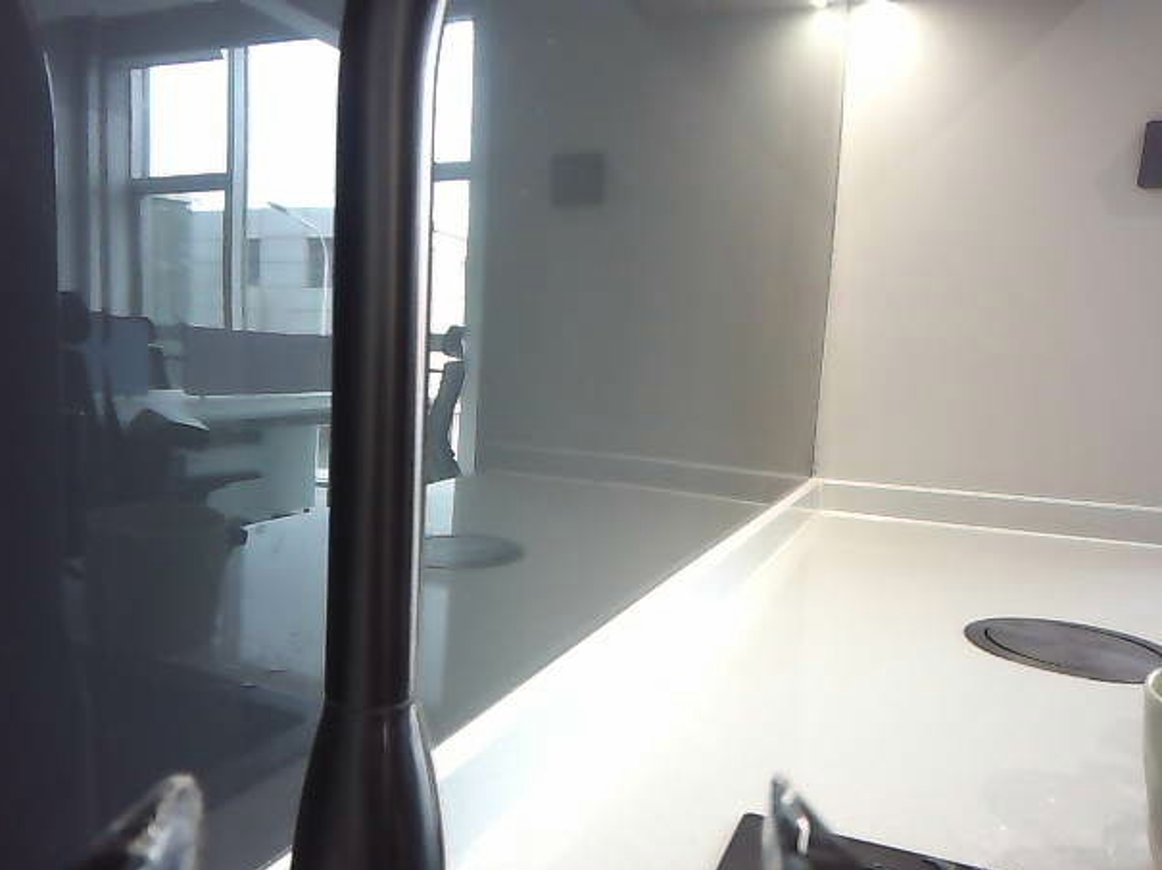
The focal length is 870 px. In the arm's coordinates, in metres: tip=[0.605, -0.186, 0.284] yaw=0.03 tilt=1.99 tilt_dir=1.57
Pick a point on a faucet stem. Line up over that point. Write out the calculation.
Faucet stem: pixel (381, 483)
Going straight down, the gripper lands: below the image
Gap right in the image ≈ -0.034 m
Gap up in the image ≈ 0.117 m
Image right, in the arm's axes = (cos(yaw), sin(yaw)) = (cos(0.03), sin(0.03)) = (1.000, 0.030)
Image up, in the arm's axes = (-sin(yaw), cos(yaw)) = (-0.030, 1.000)
Move = gap right × image right + gap up × image up = -0.034 × (1.000, 0.030) + 0.117 × (-0.030, 1.000) = (-0.038, 0.116) m
New position = tip + move = (0.605, -0.186) + (-0.038, 0.116) = (0.567, -0.070) m
Length of the move = √((-0.038)² + 0.116²) = 0.122 m
Lined up before moving (within 0.02 m)? 0.122 ≥ 0.02, so no
